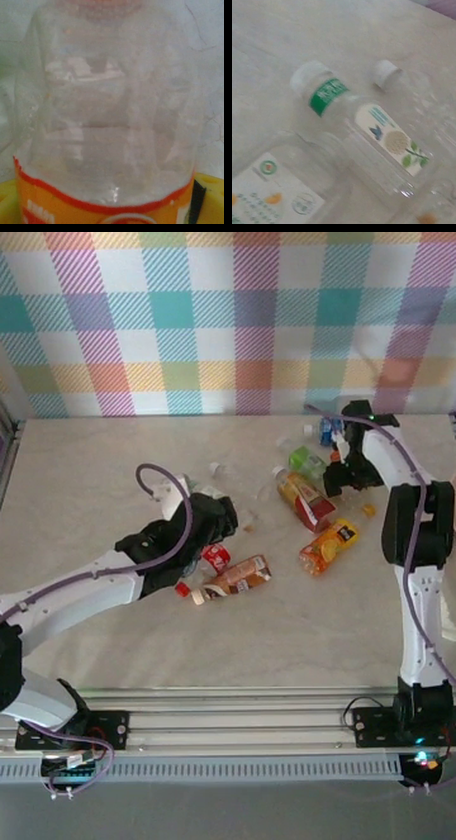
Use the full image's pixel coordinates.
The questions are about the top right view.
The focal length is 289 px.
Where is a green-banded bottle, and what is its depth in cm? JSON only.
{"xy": [364, 129], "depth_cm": 25.3}
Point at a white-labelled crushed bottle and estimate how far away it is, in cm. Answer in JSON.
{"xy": [255, 209], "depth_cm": 19.9}
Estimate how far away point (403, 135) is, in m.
0.262
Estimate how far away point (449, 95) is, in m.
0.393
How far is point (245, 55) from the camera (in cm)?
31.1
